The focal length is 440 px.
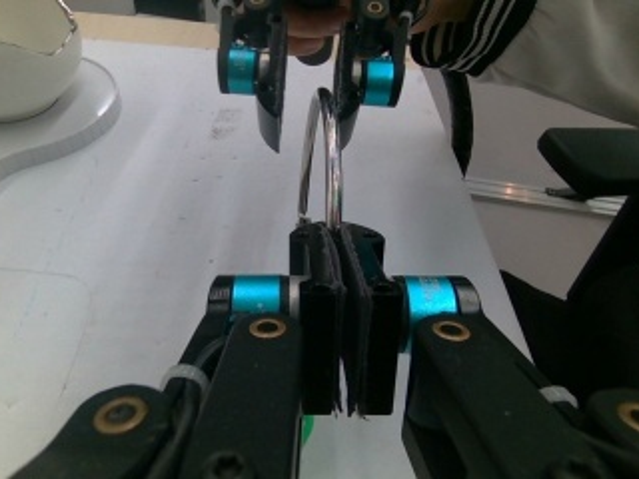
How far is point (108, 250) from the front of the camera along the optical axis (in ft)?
0.913

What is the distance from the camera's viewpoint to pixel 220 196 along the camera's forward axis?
0.328 metres

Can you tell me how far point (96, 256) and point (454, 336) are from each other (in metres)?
0.262

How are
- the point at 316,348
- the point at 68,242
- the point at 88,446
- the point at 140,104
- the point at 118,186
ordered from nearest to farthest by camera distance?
the point at 88,446
the point at 316,348
the point at 68,242
the point at 118,186
the point at 140,104

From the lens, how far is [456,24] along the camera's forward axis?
30.9 cm

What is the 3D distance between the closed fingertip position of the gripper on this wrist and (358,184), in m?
0.253

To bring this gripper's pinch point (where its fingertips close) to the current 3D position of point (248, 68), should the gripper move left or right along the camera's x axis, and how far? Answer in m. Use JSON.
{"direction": "left", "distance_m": 0.026}

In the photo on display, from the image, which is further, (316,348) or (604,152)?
(604,152)

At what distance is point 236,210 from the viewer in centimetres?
32.0

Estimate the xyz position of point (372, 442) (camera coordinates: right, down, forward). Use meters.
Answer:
(0.026, 0.103, 0.222)

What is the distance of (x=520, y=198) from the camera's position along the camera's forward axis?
1.327 m

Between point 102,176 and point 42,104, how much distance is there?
3.08 inches

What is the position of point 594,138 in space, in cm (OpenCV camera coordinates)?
(26.4, -9.8, 43.5)

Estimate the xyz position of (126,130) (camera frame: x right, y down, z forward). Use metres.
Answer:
(-0.168, -0.095, 0.366)

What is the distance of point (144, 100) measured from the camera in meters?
0.400

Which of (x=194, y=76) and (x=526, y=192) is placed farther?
(x=526, y=192)

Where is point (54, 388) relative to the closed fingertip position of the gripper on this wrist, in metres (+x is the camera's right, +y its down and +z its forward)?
(-0.139, 0.070, 0.101)

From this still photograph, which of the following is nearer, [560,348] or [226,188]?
[226,188]

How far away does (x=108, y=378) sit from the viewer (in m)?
0.223

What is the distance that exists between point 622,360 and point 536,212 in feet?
3.372

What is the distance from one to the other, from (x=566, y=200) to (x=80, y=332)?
1.421 meters

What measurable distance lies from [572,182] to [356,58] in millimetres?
333

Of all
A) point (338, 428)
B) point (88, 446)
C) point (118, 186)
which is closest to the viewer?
point (88, 446)

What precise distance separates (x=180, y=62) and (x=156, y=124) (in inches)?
4.66

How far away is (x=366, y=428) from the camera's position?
22.7cm

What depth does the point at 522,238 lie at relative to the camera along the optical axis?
1.227 meters

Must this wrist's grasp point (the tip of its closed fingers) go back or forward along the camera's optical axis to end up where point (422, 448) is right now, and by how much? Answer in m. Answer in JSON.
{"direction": "back", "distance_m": 0.042}
